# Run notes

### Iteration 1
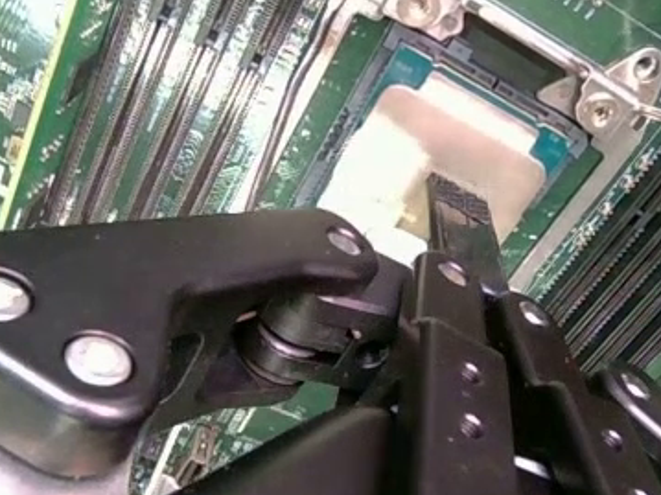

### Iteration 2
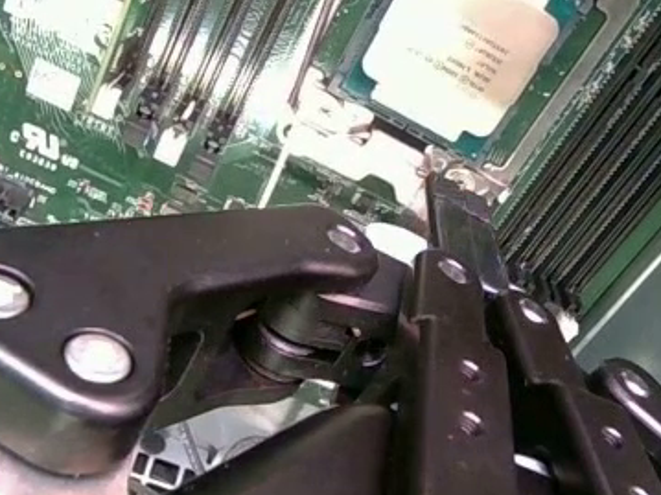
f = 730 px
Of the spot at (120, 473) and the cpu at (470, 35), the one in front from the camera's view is the spot at (120, 473).
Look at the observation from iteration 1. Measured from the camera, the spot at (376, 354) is 11.7cm away.
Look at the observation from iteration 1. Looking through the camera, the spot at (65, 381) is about 6.7cm away.
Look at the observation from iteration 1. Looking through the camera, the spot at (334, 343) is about 11.3cm away.
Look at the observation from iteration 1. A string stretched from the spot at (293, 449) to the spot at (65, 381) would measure 2.3cm.
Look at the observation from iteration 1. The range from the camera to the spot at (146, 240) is 9.2cm.
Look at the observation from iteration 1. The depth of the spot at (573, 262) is 18.2cm.
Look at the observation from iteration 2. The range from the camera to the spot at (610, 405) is 10.0cm.
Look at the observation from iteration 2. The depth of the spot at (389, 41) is 19.7cm.
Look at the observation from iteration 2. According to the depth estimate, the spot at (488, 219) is 15.5cm from the camera.
